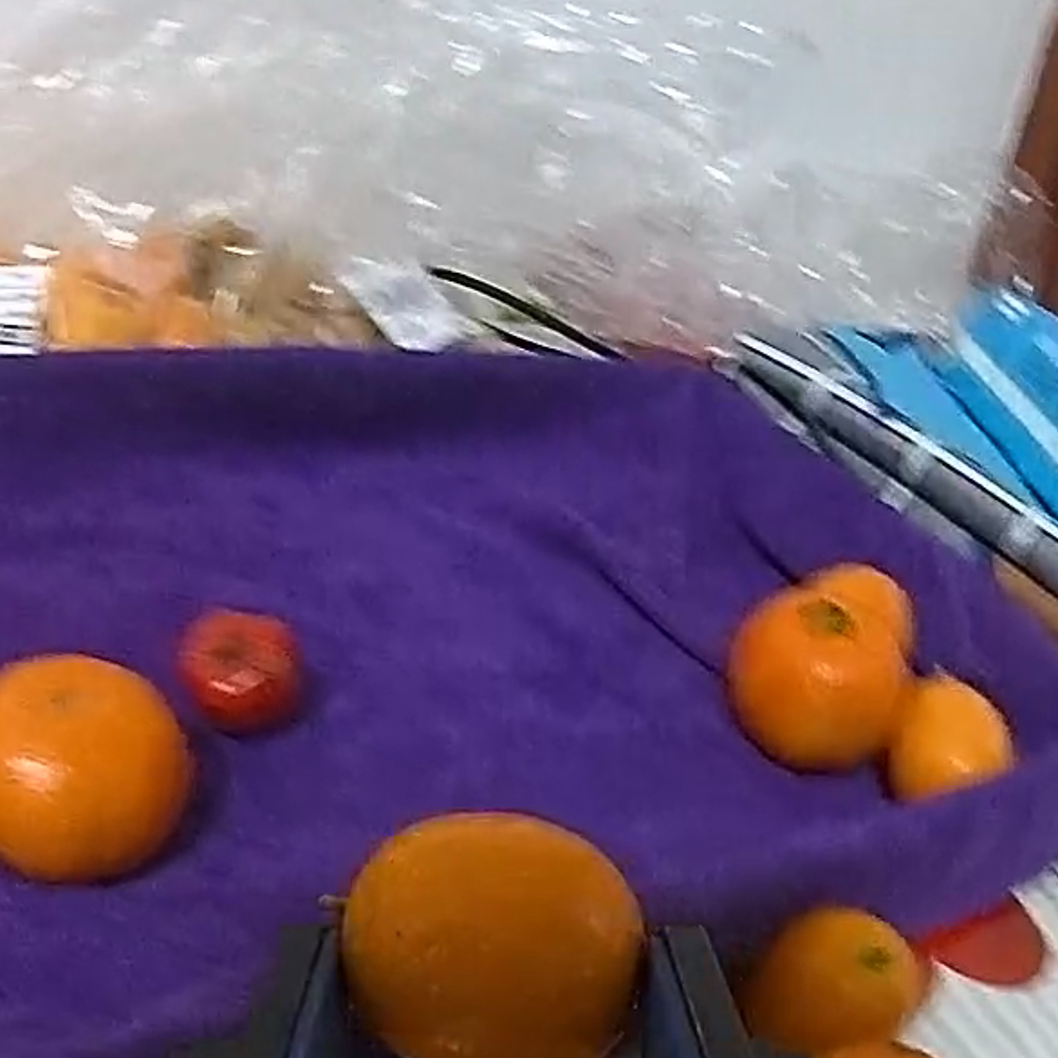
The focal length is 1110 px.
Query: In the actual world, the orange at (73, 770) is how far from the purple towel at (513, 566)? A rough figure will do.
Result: 16 cm.
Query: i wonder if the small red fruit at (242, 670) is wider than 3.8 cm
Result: No.
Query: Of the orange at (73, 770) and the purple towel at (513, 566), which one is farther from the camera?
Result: The purple towel.
